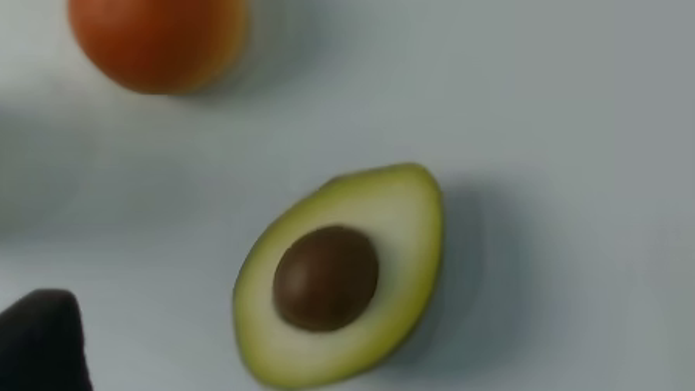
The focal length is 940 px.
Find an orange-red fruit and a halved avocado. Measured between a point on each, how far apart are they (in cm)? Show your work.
Orange-red fruit: at (155, 5), depth ≈ 33.4 cm
Halved avocado: at (337, 276), depth ≈ 31.9 cm
Gap in the image plane ≈ 11.3 cm
Depth gap = 33.4 − 31.9 = 1.5 cm
Total distance = √(gap in the image plane² + depth gap²) = √(11.3² + 1.5²) = 11.4 cm
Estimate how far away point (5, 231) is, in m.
0.375
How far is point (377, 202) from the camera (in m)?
0.344
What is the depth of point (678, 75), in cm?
37.9
